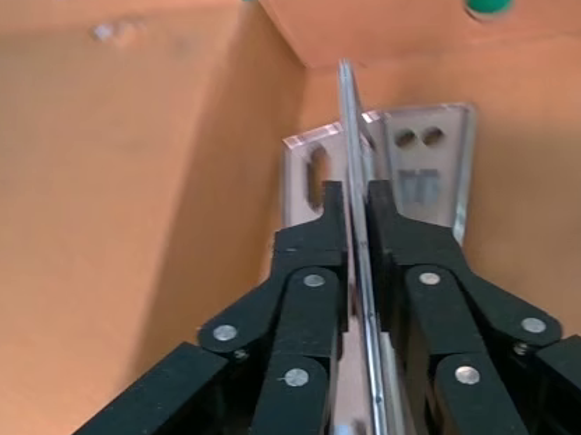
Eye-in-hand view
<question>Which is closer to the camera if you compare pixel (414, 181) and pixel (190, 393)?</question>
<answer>pixel (190, 393)</answer>
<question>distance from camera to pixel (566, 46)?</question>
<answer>roughly 22.1 cm</answer>
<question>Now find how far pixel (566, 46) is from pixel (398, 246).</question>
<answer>roughly 14.0 cm</answer>
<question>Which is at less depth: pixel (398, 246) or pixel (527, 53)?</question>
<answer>pixel (398, 246)</answer>
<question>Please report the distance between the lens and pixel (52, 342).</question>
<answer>roughly 19.2 cm</answer>
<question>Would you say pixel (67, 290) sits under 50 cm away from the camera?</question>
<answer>yes</answer>
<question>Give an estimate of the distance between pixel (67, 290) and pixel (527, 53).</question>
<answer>roughly 18.6 cm</answer>
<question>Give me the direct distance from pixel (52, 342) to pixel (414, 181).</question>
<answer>roughly 13.1 cm</answer>
